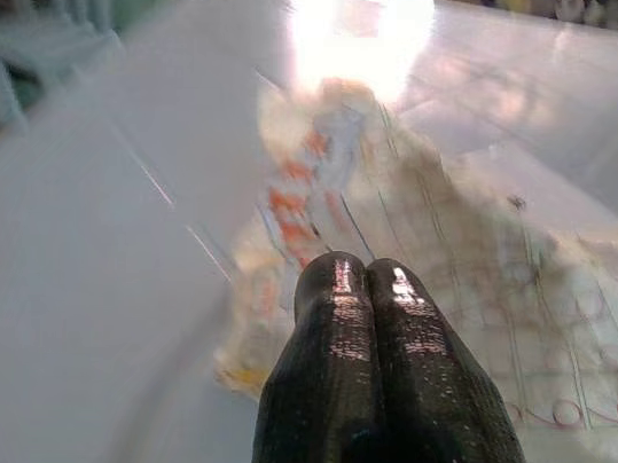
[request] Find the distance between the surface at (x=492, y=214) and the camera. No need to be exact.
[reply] 12 cm.
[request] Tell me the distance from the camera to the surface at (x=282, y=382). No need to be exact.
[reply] 6 cm.
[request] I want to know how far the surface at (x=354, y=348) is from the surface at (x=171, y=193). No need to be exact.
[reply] 17 cm.
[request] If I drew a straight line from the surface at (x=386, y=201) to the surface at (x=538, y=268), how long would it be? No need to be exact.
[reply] 5 cm.
